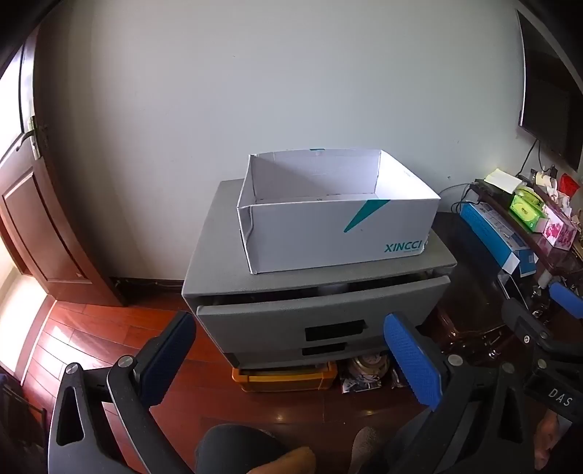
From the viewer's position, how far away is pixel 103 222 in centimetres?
76.7

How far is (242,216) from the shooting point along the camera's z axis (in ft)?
0.91

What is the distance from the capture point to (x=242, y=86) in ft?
1.65

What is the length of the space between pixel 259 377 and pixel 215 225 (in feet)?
1.52

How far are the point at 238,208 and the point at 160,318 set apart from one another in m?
0.95

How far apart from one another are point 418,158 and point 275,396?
0.96m

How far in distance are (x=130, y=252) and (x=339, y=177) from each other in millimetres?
979

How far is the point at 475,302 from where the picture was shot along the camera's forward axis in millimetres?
414

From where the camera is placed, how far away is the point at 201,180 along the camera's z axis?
2.247 ft

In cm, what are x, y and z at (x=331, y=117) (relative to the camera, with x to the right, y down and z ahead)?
(11.8, -37.3, 56.5)

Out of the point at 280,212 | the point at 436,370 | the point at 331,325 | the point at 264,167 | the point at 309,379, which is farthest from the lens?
the point at 309,379

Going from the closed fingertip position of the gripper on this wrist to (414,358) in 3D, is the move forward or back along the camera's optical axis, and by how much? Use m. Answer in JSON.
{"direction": "back", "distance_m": 0.059}

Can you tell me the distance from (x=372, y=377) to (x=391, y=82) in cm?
93.1

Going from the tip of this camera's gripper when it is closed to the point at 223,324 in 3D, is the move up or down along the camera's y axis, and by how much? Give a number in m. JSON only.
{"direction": "down", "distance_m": 0.091}

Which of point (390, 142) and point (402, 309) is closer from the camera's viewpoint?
point (402, 309)

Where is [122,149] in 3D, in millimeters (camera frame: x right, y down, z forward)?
(-600, -351, 581)

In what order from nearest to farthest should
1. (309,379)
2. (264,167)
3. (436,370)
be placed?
(436,370), (264,167), (309,379)

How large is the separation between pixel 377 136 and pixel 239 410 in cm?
102.3

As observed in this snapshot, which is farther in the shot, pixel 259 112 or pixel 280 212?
pixel 259 112

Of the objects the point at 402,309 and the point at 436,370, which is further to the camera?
the point at 402,309

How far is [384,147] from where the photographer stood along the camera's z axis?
2.009 ft

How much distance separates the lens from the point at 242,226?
28.9 centimetres

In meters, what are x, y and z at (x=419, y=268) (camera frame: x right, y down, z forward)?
(0.220, 0.035, 0.336)

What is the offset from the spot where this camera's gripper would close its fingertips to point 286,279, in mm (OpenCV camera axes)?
(-4, 14, 207)

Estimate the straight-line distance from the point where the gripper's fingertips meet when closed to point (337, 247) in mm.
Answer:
208

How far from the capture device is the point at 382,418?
57.7 centimetres

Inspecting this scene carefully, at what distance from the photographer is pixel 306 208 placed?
27.7 cm
